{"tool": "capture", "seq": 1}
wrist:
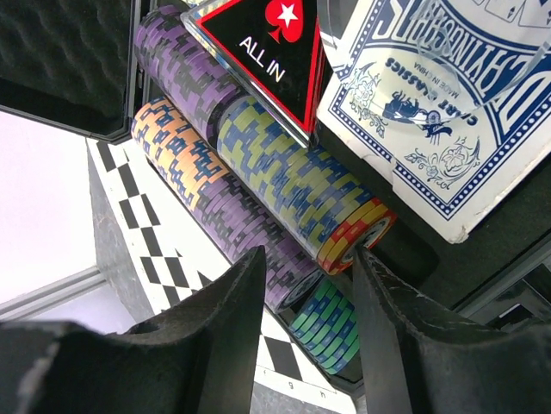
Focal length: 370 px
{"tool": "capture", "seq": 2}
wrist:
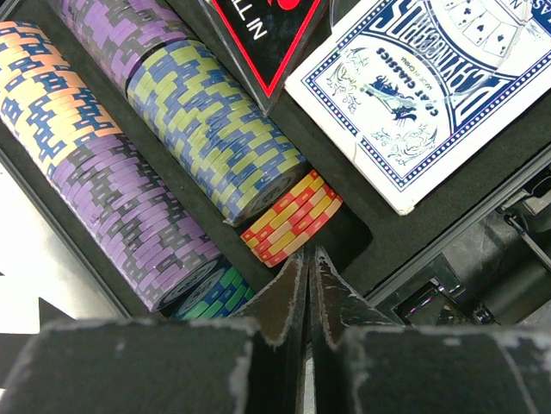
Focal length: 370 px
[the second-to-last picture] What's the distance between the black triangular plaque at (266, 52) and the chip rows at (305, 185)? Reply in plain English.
The vector from the black triangular plaque at (266, 52) to the chip rows at (305, 185) has a length of 0.049 m.
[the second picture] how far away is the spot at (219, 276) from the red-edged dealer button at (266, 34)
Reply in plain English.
The spot at (219, 276) lies at a distance from the red-edged dealer button at (266, 34) of about 0.094 m.
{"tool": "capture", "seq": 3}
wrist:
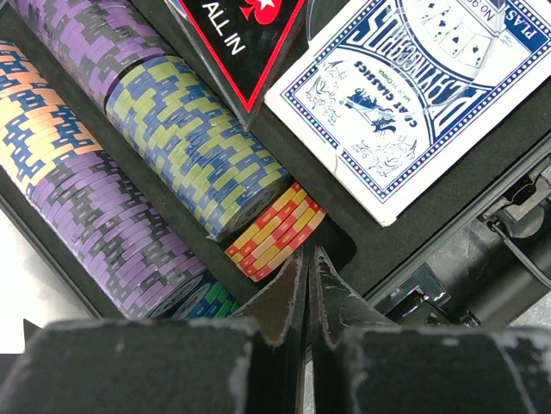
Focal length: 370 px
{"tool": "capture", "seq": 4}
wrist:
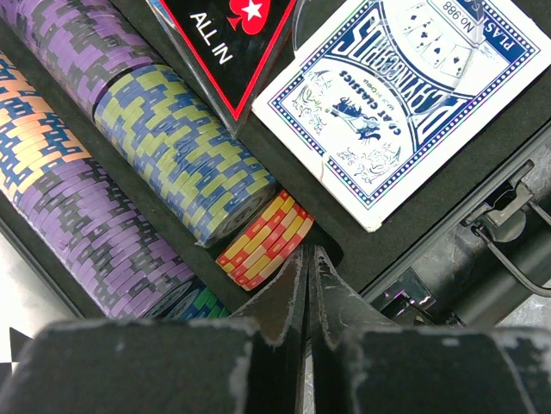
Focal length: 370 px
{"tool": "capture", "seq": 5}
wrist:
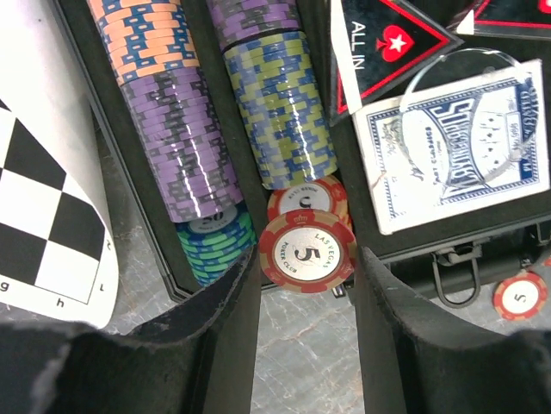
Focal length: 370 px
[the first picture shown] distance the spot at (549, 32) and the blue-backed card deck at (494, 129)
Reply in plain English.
The direct distance between the spot at (549, 32) and the blue-backed card deck at (494, 129) works out to 0.024 m.
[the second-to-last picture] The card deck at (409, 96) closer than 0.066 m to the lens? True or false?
false
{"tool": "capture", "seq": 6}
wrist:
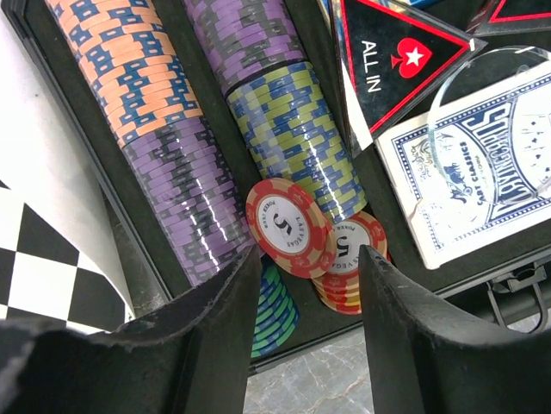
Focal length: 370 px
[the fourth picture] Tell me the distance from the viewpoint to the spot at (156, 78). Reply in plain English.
The estimated depth of the spot at (156, 78) from the camera is 0.146 m.
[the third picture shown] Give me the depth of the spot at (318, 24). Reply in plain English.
From the lens, the spot at (318, 24) is about 0.129 m away.
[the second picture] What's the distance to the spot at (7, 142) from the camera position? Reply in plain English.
Seen from the camera, the spot at (7, 142) lies at a depth of 0.185 m.
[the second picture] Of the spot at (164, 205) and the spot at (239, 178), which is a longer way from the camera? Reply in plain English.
Between the spot at (239, 178) and the spot at (164, 205), the one that lies farther from the camera is the spot at (164, 205).
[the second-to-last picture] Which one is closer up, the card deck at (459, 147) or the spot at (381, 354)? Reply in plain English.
Comparing the card deck at (459, 147) and the spot at (381, 354), the smaller distance from the camera belongs to the spot at (381, 354).
